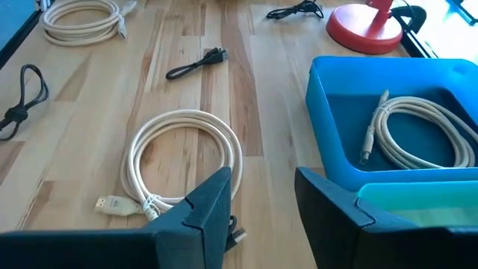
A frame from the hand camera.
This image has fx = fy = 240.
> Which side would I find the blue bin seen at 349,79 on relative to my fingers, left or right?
right
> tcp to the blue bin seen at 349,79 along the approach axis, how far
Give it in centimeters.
28.9 cm
